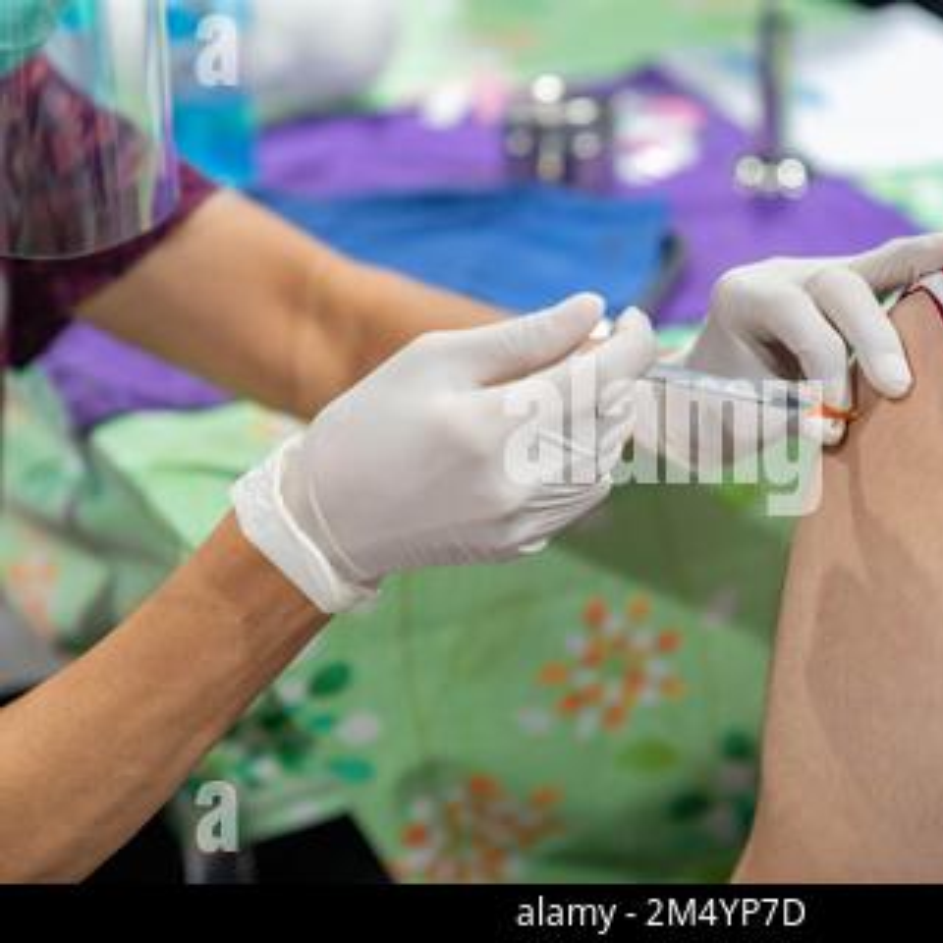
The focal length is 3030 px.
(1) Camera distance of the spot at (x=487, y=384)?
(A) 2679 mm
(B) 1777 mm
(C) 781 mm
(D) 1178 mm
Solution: D
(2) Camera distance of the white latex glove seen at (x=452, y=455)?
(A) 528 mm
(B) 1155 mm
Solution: B
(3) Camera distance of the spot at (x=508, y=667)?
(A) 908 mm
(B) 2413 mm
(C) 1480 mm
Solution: C
